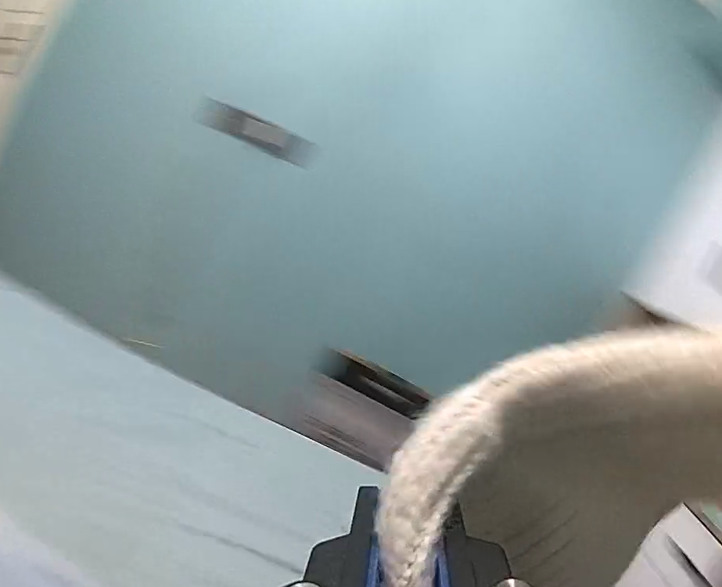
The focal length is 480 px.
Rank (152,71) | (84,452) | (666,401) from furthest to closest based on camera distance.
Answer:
(152,71)
(84,452)
(666,401)

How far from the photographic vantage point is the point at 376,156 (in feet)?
5.100

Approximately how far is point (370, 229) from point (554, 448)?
1.506 meters

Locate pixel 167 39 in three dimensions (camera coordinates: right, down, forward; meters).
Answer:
(-0.694, -0.925, 1.454)

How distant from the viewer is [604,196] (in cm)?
160.1

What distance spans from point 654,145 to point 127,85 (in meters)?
1.944

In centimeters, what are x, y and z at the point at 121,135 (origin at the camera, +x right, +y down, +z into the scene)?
(-83.2, -57.5, 147.9)

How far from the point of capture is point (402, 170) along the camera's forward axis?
156.3cm

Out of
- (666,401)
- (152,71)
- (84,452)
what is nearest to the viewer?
(666,401)

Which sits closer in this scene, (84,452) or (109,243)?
(84,452)

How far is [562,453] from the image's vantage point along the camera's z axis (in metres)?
0.094

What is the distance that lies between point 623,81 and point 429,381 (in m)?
1.376

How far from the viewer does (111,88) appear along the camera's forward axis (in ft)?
4.782

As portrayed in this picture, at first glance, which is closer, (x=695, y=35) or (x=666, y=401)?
(x=666, y=401)

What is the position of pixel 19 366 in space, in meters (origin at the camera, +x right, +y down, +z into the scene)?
(-0.261, 0.043, 0.298)

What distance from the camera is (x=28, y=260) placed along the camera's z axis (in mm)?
1521

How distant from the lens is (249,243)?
155.7 centimetres

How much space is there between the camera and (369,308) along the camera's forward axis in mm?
1610

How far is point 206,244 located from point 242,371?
1.473ft

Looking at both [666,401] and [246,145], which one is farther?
[246,145]

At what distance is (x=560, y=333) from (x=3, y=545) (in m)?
1.757

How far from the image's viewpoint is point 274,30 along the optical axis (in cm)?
147.7

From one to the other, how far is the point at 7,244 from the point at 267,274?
3.544 ft
